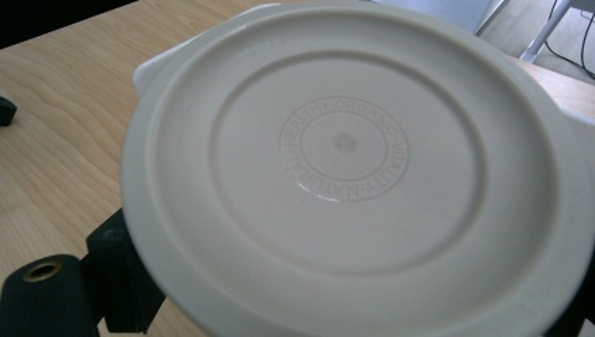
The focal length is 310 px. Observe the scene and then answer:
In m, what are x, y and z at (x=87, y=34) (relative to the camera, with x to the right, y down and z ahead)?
(-0.252, -0.161, 0.364)

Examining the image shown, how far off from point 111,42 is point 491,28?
75.58 inches

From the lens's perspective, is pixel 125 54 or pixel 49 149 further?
pixel 125 54

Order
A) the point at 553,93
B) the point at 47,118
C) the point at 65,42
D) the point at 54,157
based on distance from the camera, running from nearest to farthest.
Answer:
the point at 54,157
the point at 47,118
the point at 553,93
the point at 65,42

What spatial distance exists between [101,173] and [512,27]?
209.5cm

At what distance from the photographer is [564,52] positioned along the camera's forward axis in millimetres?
1507

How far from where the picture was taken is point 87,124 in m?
0.269

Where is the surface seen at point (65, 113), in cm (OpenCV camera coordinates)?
(-21.3, -5.1, 27.8)

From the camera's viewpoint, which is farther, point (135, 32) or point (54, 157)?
point (135, 32)

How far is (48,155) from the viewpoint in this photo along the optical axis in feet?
0.809

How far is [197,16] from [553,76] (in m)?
0.429

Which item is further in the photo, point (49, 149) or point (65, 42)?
point (65, 42)

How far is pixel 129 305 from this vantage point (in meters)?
0.066

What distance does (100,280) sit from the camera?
0.064 meters

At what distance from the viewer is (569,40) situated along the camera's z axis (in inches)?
61.39

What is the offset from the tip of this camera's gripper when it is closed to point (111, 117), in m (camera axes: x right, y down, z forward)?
(-0.177, -0.053, 0.163)

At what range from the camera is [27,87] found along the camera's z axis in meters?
0.299

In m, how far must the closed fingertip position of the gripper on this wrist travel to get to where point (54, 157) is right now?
0.245

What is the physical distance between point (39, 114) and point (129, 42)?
131 millimetres

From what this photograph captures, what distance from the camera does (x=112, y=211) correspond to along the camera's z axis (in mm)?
216

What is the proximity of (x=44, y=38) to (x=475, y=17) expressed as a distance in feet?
5.521

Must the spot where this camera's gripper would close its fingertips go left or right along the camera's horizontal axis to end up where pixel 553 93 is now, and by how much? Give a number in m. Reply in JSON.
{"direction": "right", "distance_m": 0.256}

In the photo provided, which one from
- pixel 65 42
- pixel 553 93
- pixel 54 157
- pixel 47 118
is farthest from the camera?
pixel 65 42

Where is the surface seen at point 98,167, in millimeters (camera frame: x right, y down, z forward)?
(-157, 0, 240)

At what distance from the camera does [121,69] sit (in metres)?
0.321

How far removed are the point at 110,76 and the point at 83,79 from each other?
25 millimetres
